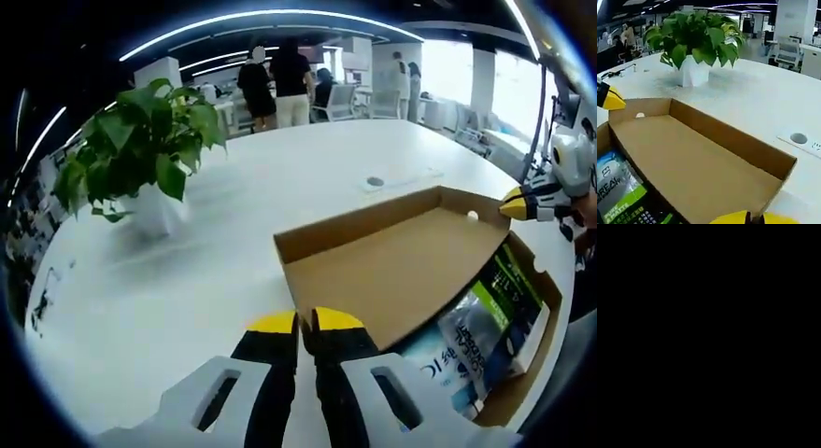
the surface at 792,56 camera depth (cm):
268.9
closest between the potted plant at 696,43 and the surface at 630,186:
surface at 630,186
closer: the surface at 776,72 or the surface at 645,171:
surface at 645,171
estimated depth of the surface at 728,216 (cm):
9.2
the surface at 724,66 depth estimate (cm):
91.7
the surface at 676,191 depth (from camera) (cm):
16.4
